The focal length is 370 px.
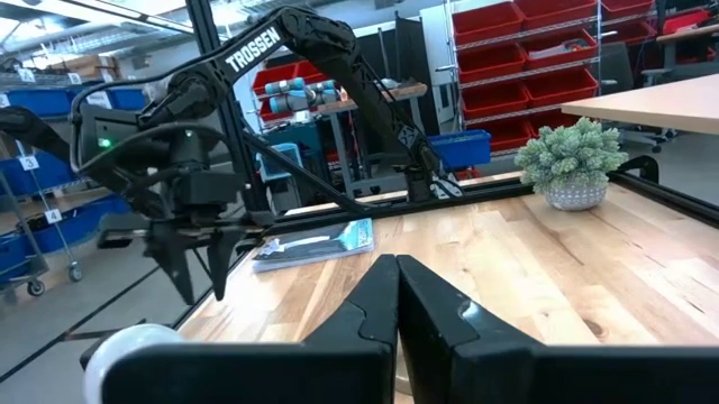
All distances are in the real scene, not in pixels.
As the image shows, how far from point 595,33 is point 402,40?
1.60 m

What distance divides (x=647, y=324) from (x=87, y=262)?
14.281ft

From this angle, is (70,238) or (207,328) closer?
(207,328)

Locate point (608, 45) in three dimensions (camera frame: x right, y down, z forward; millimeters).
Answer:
(2100, -1355, 3081)

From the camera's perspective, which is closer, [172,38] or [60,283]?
[60,283]

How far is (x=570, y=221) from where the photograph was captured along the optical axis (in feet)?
1.86

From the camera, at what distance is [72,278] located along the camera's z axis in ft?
10.13

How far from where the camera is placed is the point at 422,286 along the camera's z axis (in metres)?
0.08

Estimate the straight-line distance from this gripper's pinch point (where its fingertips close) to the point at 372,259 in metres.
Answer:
0.48

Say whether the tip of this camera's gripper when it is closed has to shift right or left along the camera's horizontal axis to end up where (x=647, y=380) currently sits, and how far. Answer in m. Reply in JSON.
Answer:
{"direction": "right", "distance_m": 0.018}

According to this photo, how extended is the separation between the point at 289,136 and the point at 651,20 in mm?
3328

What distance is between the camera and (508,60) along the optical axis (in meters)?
3.05

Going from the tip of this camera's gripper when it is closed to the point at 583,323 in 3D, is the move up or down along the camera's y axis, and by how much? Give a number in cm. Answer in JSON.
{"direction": "down", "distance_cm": 9.7}

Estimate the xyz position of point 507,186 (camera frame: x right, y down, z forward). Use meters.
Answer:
(0.292, -0.036, 0.732)

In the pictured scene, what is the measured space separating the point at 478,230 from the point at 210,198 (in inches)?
16.72

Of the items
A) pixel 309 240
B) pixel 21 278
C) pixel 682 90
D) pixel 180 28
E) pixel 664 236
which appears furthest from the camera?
pixel 180 28

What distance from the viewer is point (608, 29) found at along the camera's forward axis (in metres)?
3.22

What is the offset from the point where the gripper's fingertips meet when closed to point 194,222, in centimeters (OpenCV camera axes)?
(-18.8, 0.1, 28.1)

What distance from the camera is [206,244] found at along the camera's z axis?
420 millimetres

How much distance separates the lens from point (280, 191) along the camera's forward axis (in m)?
3.05

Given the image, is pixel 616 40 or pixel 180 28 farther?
pixel 180 28

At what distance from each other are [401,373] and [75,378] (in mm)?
2083

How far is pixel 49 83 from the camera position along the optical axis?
3.36 m

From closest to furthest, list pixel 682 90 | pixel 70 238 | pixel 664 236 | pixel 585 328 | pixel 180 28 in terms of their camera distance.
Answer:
pixel 585 328 → pixel 664 236 → pixel 682 90 → pixel 70 238 → pixel 180 28

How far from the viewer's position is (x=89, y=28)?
4.20m

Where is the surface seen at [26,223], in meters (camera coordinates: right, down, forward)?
(-2.699, 0.154, 2.926)

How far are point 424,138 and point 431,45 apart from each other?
2856 millimetres
